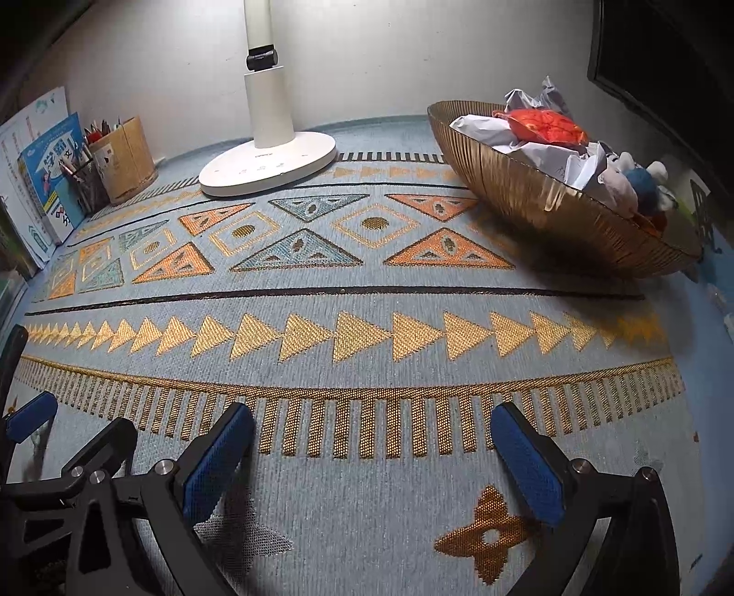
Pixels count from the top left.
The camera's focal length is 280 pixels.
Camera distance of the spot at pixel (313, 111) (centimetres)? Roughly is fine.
It's roughly 29cm from the lens.
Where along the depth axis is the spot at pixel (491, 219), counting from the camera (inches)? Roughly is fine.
It's 8in away.
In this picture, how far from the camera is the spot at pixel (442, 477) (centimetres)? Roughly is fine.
That's 10cm.
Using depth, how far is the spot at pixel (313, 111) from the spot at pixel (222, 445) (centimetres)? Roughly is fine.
Just about 39cm.
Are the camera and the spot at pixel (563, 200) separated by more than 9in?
nope
